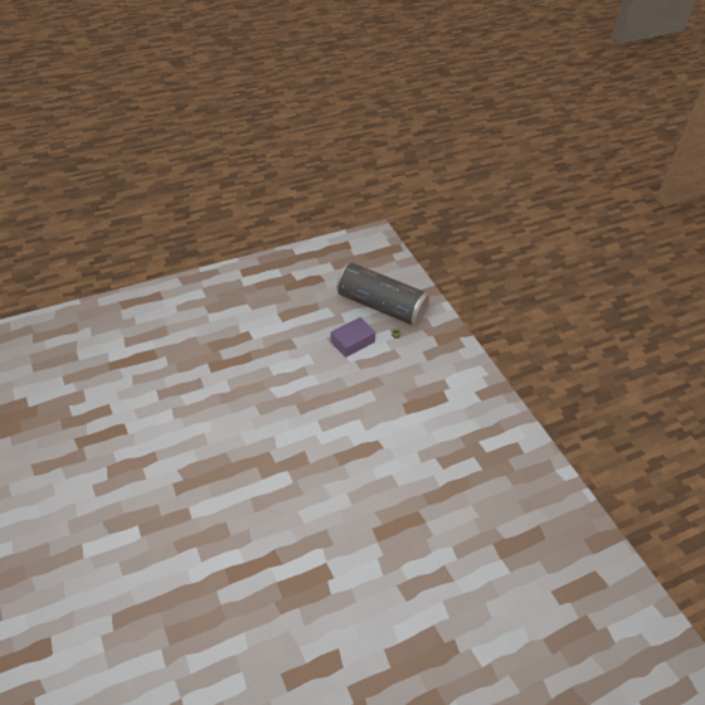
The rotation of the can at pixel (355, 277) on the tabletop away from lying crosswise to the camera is 30 degrees.
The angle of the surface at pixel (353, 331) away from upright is 90 degrees.
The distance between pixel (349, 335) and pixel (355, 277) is 10 centimeters.
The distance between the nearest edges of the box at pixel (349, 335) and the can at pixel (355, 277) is 3 centimeters.
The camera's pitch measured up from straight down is 42 degrees.
